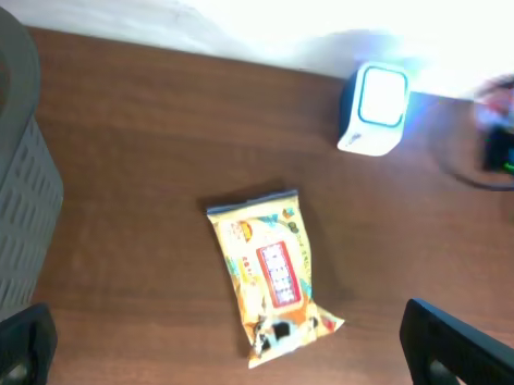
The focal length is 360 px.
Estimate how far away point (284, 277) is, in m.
0.471
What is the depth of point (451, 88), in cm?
64.4
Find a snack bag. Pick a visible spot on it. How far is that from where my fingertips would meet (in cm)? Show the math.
Where the fingertips would meet: at (228, 321), depth ~ 9.5 cm
Snack bag: at (259, 227), depth ~ 49.8 cm
Forward = object depth - fingertip depth = 49.8 - 9.5 = 40.3 cm
Right of the fingertips ~ 4.0 cm
Down from the fingertips ~ 1.0 cm
Total distance = sqrt(forward**2 + right**2 + down**2) = sqrt(40.3**2 + 4.0**2 + 1.0**2) = 40.5 cm
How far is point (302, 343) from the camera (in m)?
0.464
